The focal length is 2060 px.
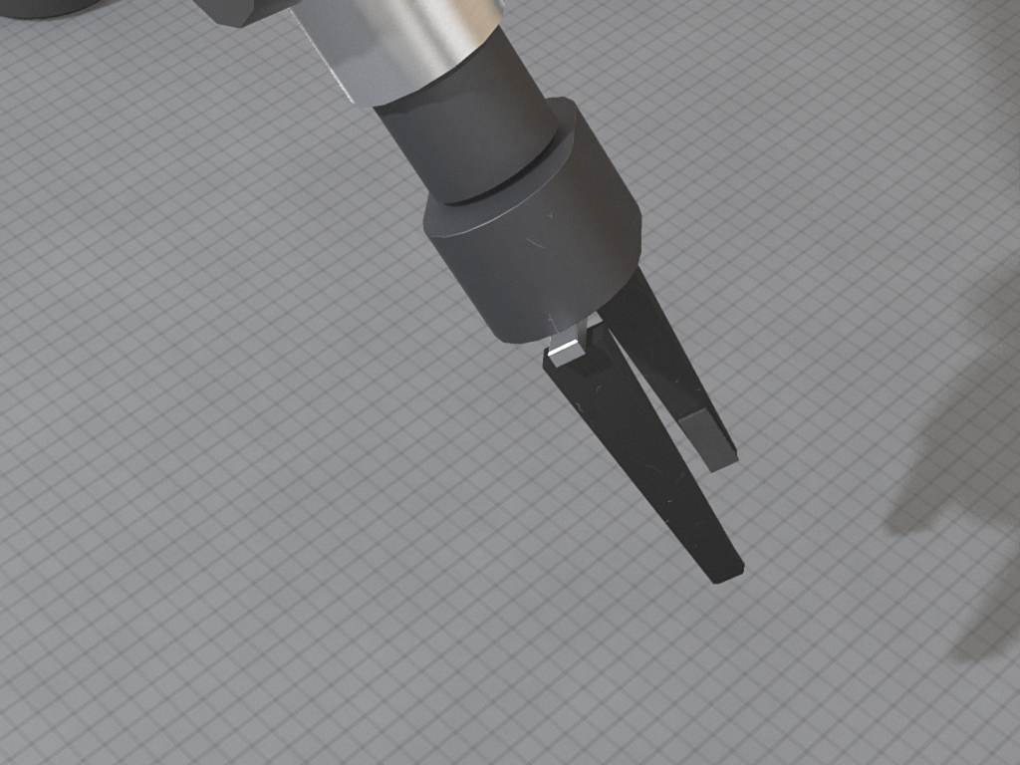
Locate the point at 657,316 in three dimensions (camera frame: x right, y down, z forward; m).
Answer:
(0.052, -0.023, 0.730)

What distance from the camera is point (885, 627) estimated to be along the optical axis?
801 millimetres

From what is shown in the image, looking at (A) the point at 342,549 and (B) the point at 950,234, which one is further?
(B) the point at 950,234

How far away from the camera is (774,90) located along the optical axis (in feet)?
3.355

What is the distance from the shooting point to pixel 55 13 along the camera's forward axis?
105.9cm

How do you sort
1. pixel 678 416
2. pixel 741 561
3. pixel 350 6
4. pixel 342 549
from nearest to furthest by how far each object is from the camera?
1. pixel 350 6
2. pixel 741 561
3. pixel 678 416
4. pixel 342 549

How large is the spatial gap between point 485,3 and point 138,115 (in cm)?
42.2

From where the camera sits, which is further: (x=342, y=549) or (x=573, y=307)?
(x=342, y=549)

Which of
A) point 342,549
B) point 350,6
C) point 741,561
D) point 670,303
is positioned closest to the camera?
point 350,6

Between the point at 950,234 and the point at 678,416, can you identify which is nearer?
the point at 678,416

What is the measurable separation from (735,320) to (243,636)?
265mm

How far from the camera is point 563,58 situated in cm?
104.1

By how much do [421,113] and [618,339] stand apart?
0.458ft

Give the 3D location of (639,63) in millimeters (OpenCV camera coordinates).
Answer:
(65, -161, 1037)

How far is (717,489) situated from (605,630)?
86 mm

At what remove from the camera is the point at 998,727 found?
76.9 cm

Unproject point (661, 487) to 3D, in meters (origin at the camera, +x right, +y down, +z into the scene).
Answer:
(0.050, 0.035, 0.679)

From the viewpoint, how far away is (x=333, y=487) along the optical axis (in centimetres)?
85.0

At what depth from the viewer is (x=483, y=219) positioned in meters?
0.636

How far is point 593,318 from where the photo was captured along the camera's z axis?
0.916m

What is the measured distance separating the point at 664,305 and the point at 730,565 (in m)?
0.243

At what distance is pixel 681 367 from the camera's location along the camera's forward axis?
74.1 centimetres

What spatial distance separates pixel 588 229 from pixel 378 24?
0.301ft
